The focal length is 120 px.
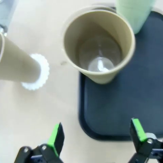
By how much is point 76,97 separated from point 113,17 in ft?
0.654

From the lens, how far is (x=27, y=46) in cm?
33.9

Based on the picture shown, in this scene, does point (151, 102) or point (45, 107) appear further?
point (45, 107)

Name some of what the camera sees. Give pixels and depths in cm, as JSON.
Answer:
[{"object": "coaster", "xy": [43, 72], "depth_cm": 31.5}]

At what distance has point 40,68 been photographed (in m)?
0.317

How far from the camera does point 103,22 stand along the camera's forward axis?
0.526ft

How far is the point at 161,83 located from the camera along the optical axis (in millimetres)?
258

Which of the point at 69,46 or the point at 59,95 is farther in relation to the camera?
the point at 59,95

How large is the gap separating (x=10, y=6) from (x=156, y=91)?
223.2 cm

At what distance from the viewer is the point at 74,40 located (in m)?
0.172

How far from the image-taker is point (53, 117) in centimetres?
29.3

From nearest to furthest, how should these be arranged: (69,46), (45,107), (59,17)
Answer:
(69,46), (45,107), (59,17)

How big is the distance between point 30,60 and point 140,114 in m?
0.281

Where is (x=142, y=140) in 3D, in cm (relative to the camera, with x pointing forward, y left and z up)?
(9.2, -5.3, -5.3)

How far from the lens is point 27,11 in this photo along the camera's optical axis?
0.366 meters

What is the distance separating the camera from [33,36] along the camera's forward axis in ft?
1.116

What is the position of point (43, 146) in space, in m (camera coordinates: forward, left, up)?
(0.086, 0.031, -0.051)

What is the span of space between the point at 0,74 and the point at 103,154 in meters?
0.278
